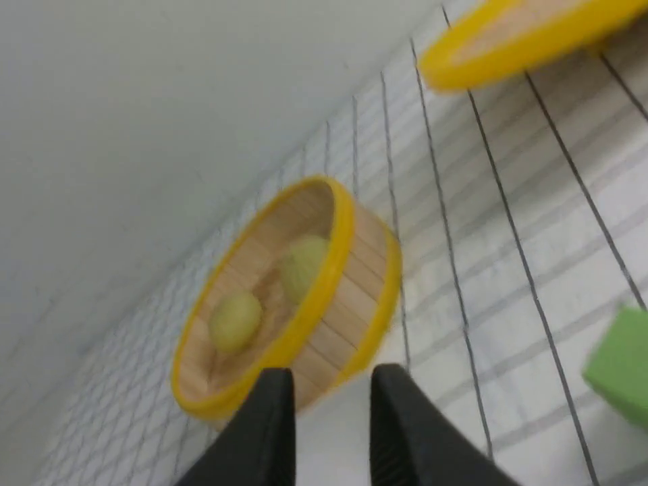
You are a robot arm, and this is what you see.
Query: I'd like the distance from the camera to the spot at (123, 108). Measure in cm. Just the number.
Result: 75
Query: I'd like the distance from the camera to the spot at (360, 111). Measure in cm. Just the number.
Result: 74
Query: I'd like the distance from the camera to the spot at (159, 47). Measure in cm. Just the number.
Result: 71
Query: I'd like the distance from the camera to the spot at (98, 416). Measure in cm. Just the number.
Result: 80
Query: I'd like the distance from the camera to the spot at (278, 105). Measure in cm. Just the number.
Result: 78
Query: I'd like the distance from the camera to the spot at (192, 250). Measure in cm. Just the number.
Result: 87
